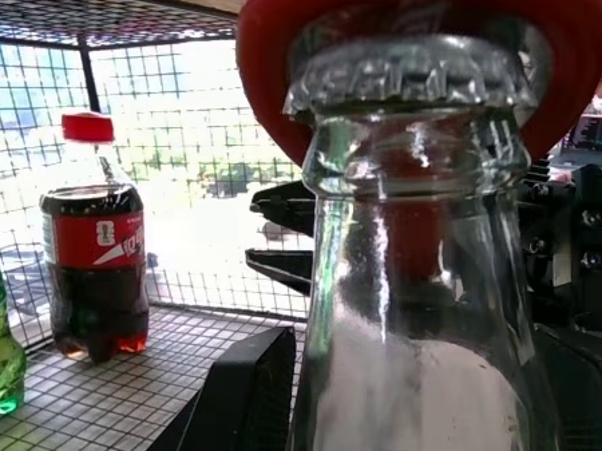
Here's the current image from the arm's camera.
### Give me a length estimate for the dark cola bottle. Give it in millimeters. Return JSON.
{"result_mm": 164}

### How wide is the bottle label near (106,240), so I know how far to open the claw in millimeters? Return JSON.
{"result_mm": 33}

